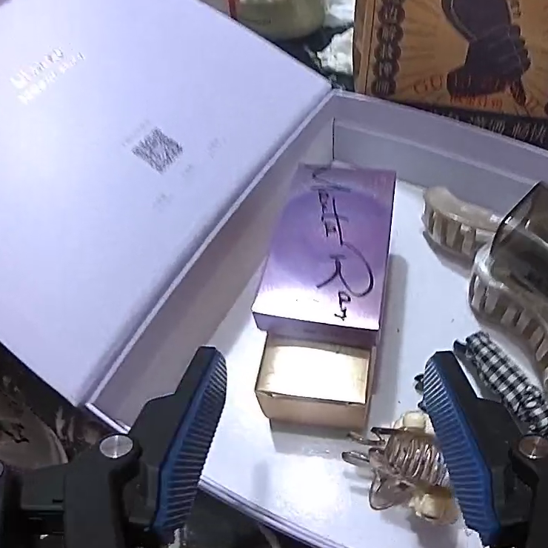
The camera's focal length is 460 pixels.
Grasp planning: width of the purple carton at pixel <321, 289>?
4.9 centimetres
